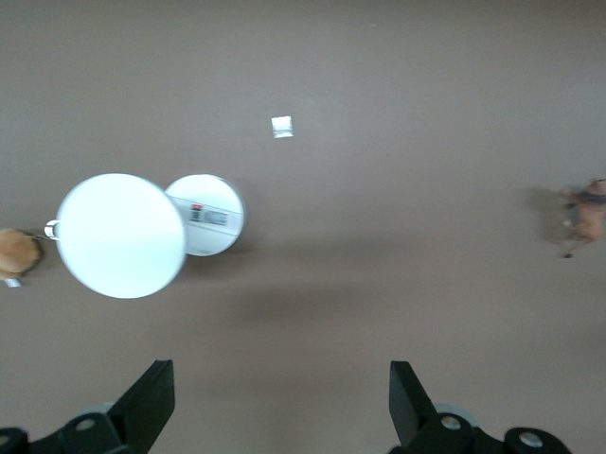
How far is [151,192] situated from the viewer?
326 mm

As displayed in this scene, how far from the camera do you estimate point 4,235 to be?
512 millimetres

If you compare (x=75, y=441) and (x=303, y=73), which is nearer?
(x=75, y=441)

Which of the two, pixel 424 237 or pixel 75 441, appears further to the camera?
pixel 424 237

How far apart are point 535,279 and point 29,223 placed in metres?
0.794

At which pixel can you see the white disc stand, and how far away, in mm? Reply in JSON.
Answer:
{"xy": [119, 235], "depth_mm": 332}

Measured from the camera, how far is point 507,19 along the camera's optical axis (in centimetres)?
52.5

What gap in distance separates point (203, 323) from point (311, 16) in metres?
0.488

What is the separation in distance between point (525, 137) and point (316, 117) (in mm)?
319

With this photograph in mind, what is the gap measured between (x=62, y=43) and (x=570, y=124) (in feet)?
2.466

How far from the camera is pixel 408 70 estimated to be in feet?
1.745

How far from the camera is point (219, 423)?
61.0 centimetres

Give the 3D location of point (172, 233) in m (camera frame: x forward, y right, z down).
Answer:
(0.333, -0.121, 0.002)

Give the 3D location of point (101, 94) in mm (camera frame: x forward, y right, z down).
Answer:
(521, -293, -197)

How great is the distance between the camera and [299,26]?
0.517 meters

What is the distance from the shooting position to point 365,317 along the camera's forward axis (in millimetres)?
590

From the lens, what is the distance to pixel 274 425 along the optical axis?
61.4 cm

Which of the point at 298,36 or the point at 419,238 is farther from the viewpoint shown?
the point at 419,238
